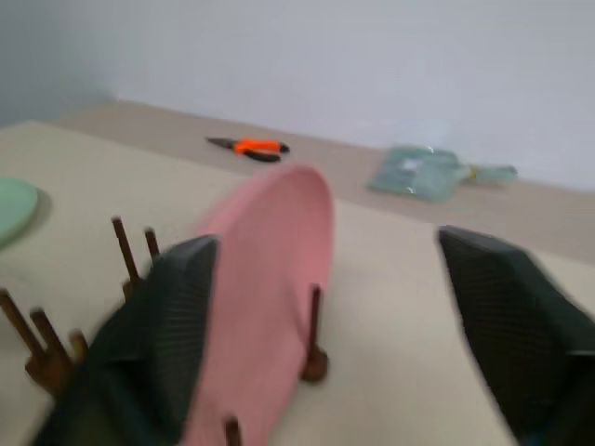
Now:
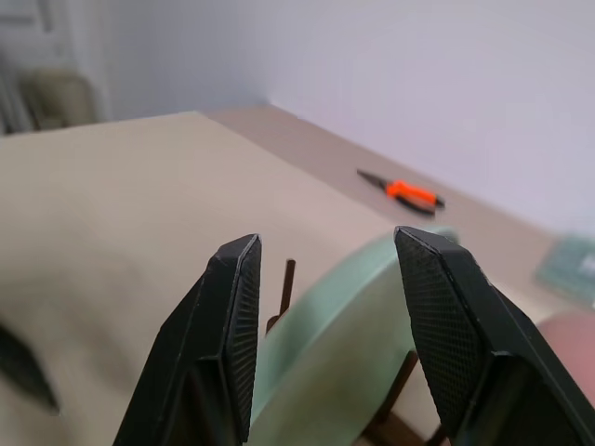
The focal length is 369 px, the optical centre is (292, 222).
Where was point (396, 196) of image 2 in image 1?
[244, 152]
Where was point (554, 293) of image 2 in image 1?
[383, 194]
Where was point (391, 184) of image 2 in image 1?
[238, 143]
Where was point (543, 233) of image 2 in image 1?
[374, 151]
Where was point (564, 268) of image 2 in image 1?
[389, 173]
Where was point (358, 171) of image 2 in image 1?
[207, 139]
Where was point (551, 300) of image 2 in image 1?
[381, 200]
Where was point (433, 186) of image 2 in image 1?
[276, 136]
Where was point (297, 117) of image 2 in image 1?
[144, 105]
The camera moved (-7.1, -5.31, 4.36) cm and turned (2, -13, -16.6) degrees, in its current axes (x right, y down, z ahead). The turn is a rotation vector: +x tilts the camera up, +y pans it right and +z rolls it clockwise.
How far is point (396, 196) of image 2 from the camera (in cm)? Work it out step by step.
Match in image 1: (244, 152)
Lens distortion: small
Without the rotation = (244, 152) rotated by (-2, 13, 16.6) degrees = (347, 166)
Disparity in x = 347 - 396 = -49 px
Pixels from centre = 347 - 292 = 55 px
Depth = (focal length * move right - pixels from centre * move ahead) / disparity = (369 * (-7.1) - 55 * 4.36) / (-49) = (-2619.9 - 239.8) / (-49) = -2859.7 / (-49) = 58.4 cm
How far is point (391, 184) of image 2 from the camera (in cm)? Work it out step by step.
Match in image 1: (238, 143)
Lens distortion: small
Without the rotation = (238, 143) rotated by (-2, 13, 16.6) degrees = (344, 156)
Disparity in x = 344 - 391 = -47 px
Pixels from centre = 344 - 292 = 52 px
Depth = (focal length * move right - pixels from centre * move ahead) / disparity = (369 * (-7.1) - 52 * 4.36) / (-47) = (-2619.9 - 226.72) / (-47) = -2846.62 / (-47) = 60.6 cm
